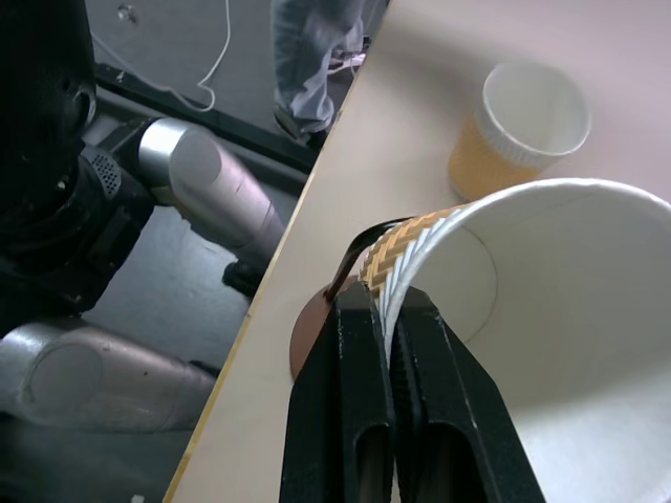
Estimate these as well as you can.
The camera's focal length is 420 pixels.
Seen from the camera, which is farther off, the spot at (20, 271) or the spot at (88, 378)? Answer in a sentence.
Comparing how far the spot at (20, 271) and the spot at (88, 378) are from the camera, the farther is the spot at (88, 378).
What's the range from the camera to the spot at (131, 343) (cm)? Answer in a sentence.
The camera sees the spot at (131, 343) at a depth of 40.3cm.
For the log: distance between the spot at (131, 343) and the spot at (88, 378) (cm)? Answer in a sentence.
The Euclidean distance from the spot at (131, 343) to the spot at (88, 378) measures 5.2cm.
How far off is the spot at (88, 220) from whoever took this picture (cm)? Answer in a sentence.
The estimated depth of the spot at (88, 220) from the camera is 32.5cm.
